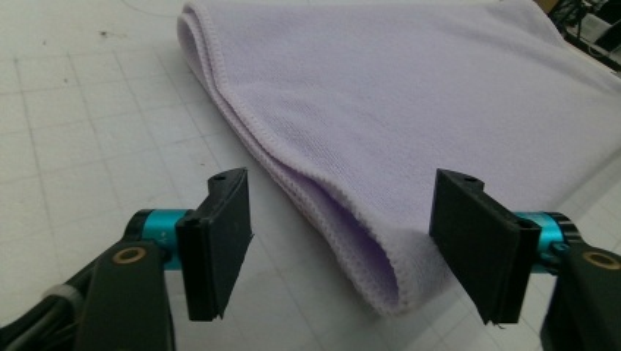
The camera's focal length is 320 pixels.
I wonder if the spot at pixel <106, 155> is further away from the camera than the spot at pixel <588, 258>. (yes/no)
yes
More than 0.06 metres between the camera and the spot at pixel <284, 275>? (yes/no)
yes
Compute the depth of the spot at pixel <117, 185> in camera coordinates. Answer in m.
0.118 metres
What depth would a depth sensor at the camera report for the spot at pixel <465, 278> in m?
0.083 metres
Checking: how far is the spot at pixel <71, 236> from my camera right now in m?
0.102 metres
